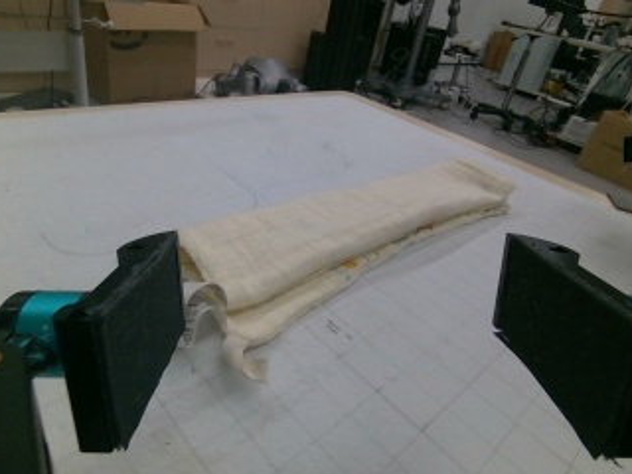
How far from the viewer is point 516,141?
3170 millimetres

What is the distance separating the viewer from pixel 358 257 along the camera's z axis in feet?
0.879

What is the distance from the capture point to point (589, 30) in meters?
3.413

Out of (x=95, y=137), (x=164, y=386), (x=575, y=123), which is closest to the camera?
(x=164, y=386)

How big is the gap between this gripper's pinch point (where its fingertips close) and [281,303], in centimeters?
11.6

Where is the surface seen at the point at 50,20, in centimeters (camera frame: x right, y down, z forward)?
(-123.5, -100.5, 192.6)

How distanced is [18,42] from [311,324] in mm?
1904

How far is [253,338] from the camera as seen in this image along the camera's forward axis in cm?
19.9

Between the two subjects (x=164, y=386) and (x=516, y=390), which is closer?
(x=164, y=386)

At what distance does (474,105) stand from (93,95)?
9.287 feet

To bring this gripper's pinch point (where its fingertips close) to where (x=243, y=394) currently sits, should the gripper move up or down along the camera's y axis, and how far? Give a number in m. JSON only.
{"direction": "down", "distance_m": 0.058}

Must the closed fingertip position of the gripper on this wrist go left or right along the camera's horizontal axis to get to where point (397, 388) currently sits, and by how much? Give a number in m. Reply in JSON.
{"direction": "right", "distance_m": 0.032}

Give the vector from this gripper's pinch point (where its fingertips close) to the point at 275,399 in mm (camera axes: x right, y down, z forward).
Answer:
(-22, 61, 65)

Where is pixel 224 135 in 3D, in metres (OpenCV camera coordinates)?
(-0.091, -0.101, 0.421)

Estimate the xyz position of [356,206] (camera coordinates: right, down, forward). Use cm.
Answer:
(2.7, -2.1, 29.7)

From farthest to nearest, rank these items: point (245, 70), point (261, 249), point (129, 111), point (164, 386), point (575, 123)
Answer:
point (575, 123) → point (245, 70) → point (129, 111) → point (261, 249) → point (164, 386)

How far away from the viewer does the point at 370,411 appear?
0.183 m

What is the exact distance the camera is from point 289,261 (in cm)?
23.0

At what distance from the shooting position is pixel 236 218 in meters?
0.252

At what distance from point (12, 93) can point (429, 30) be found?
3.122 m

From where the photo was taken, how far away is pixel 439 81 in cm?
386.1

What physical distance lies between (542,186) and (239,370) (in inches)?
16.21

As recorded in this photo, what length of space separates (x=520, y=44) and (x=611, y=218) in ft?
12.083

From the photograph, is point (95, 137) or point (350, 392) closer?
point (350, 392)

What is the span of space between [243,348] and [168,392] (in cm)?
3.6

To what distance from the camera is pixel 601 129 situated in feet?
8.839
